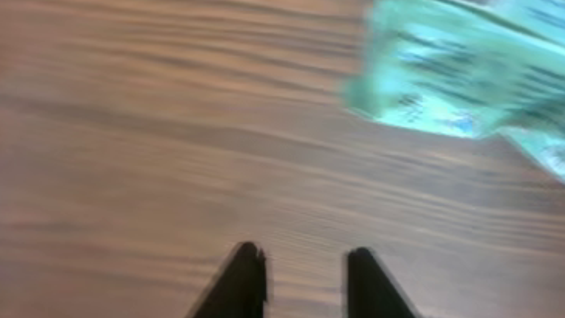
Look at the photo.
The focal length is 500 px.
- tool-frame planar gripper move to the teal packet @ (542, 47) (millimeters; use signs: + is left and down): -65, -20
